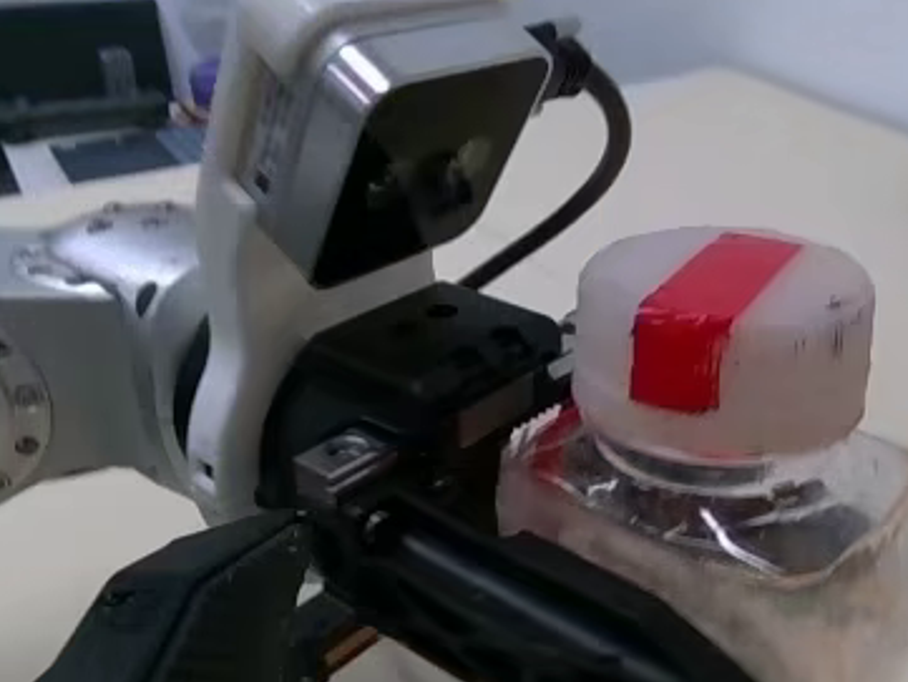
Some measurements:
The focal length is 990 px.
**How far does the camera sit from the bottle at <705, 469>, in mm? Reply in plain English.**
The camera is separated from the bottle at <705, 469> by 124 mm.

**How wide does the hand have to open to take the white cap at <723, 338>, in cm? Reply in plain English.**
Width-wise, the white cap at <723, 338> comes in at 3.7 cm.

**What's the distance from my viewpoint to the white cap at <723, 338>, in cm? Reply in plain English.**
The z-distance from the camera to the white cap at <723, 338> is 11.3 cm.

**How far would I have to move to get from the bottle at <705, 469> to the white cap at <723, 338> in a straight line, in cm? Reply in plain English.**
The vector from the bottle at <705, 469> to the white cap at <723, 338> has a length of 1.9 cm.

